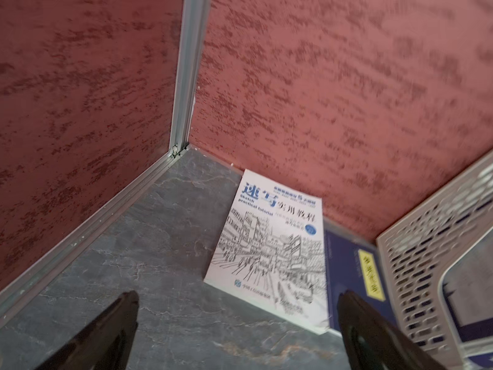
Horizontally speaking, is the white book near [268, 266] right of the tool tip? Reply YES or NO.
YES
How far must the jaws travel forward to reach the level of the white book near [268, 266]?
approximately 183 mm
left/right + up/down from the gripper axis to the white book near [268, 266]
49 mm to the right, 178 mm down
